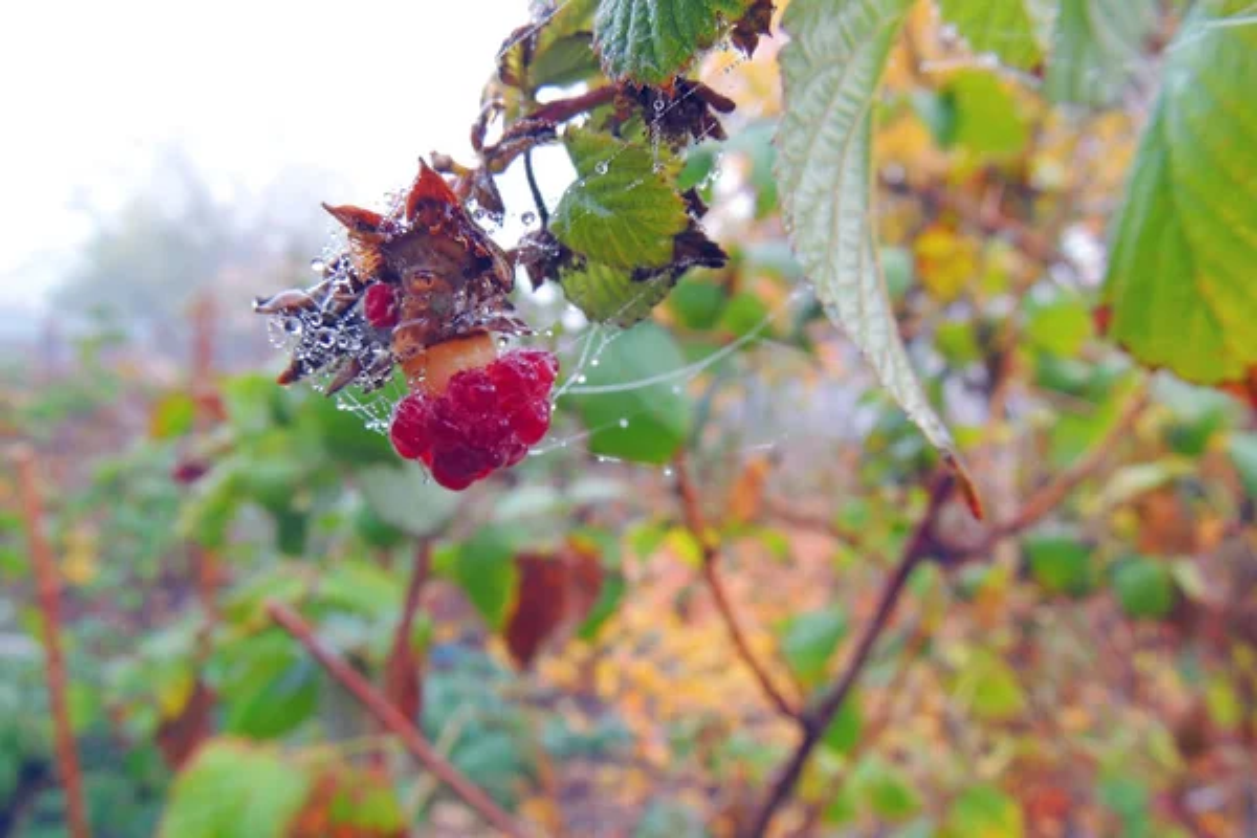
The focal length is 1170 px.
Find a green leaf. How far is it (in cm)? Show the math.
Position in the image: (619, 204)
Edge pixels: (572, 130), (658, 267)
Size in the image = sqrt((658 - 572)^2 + (267 - 130)^2) = 162 px
Actual size: about 1.6 cm
Depth = focal length * actual size / size in the image = 1170 * 1.6 / 162 = 11.6 cm
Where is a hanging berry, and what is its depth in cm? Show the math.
Position in the image: (426, 334)
Edge pixels: (334, 208), (514, 464)
Size in the image = sqrt((514 - 334)^2 + (464 - 208)^2) = 313 px
Actual size: about 3.0 cm
Depth = focal length * actual size / size in the image = 1170 * 3.0 / 313 = 11.2 cm
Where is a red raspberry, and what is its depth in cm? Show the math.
Position in the image: (478, 420)
Edge pixels: (409, 457), (556, 373)
Size in the image = sqrt((556 - 409)^2 + (457 - 373)^2) = 169 px
Actual size: about 1.7 cm
Depth = focal length * actual size / size in the image = 1170 * 1.7 / 169 = 11.8 cm
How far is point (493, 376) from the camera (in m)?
0.115
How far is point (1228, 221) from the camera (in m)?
0.153
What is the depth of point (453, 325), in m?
0.112
